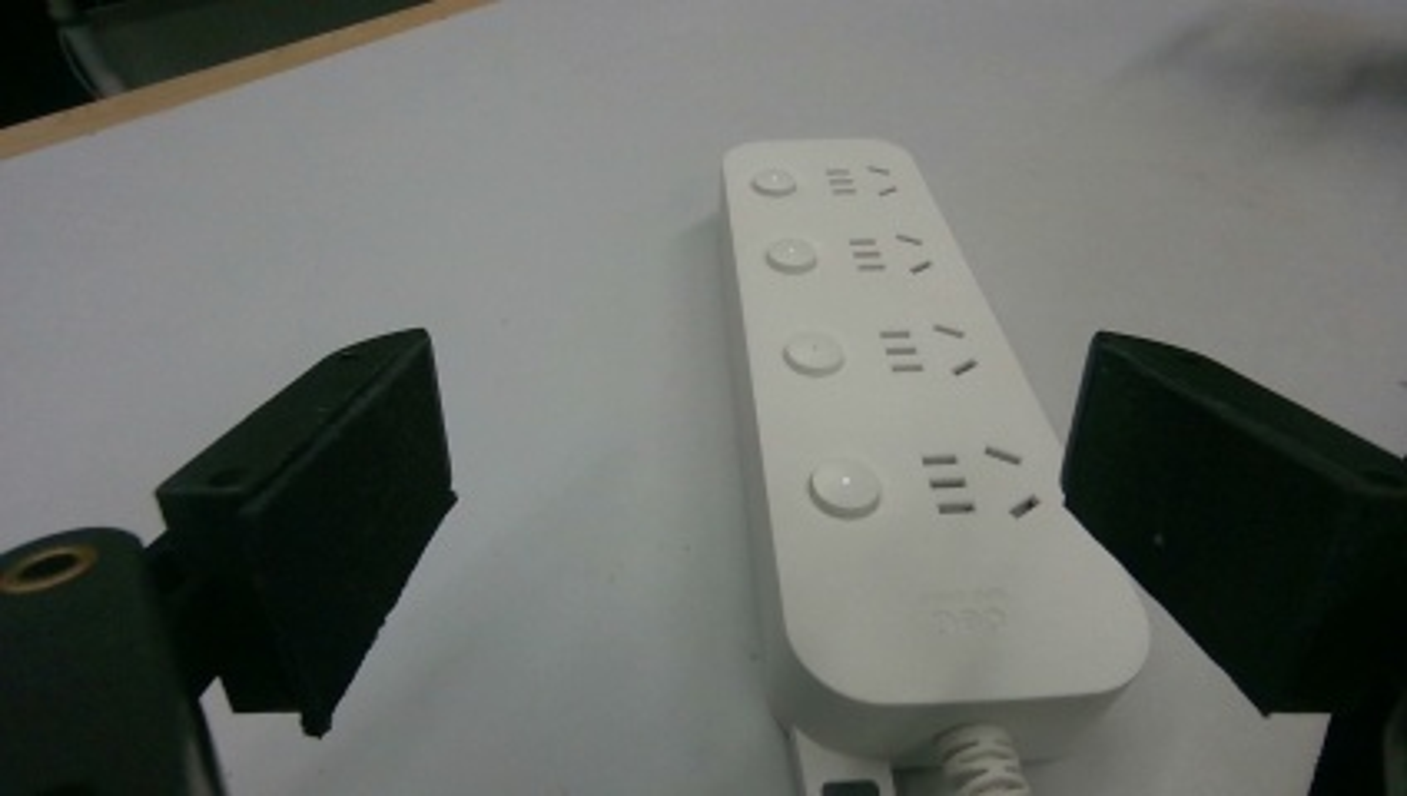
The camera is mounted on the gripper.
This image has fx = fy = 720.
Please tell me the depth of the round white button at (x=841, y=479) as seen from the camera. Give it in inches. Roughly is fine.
6
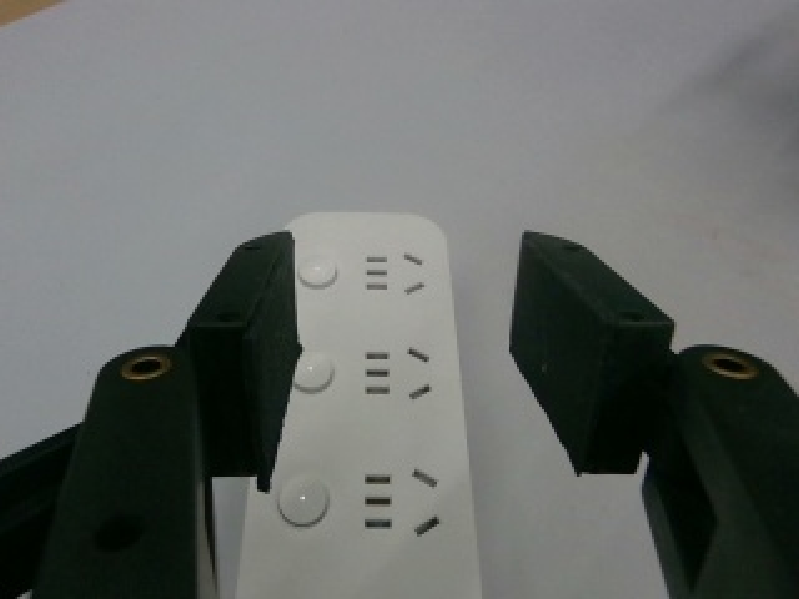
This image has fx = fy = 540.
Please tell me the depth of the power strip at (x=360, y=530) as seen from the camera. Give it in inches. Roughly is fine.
6
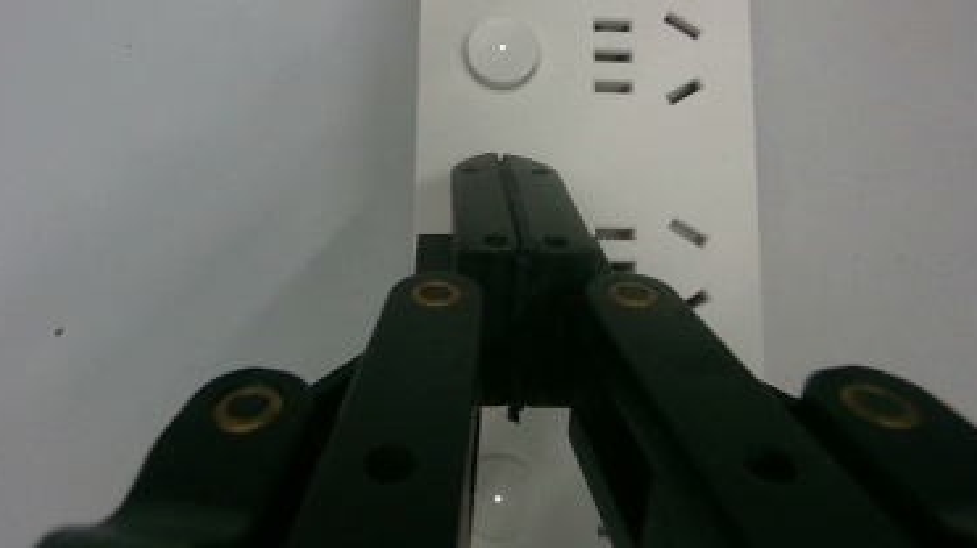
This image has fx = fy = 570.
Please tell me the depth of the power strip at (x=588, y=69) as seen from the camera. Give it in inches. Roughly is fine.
5
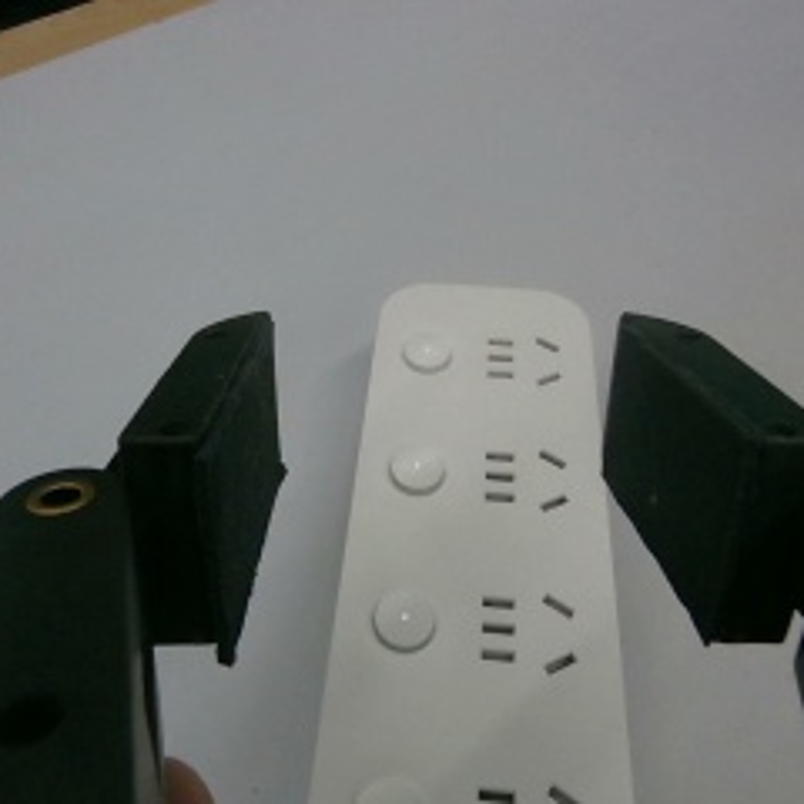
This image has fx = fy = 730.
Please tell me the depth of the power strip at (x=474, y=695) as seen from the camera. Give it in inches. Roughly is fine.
6
